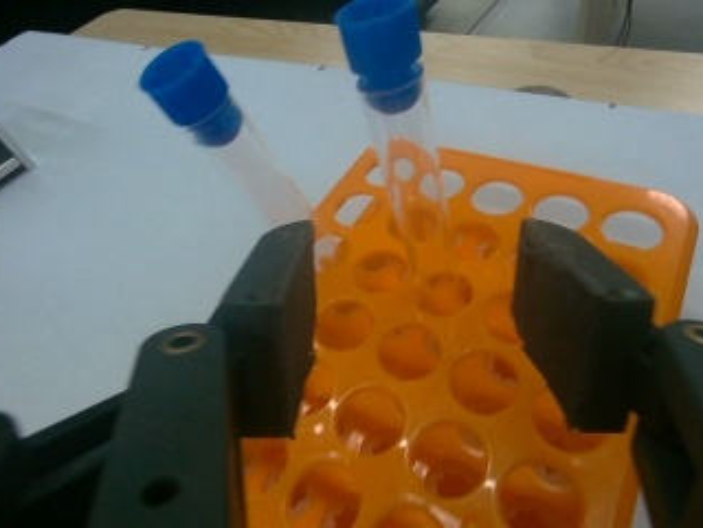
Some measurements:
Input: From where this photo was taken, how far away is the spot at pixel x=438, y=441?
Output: ~12.0 centimeters
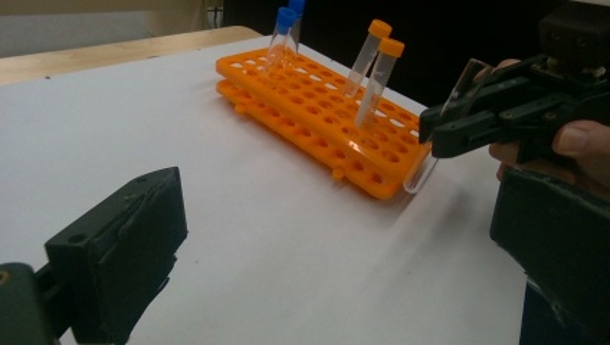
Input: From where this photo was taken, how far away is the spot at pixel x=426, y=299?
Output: ~23.8 centimeters
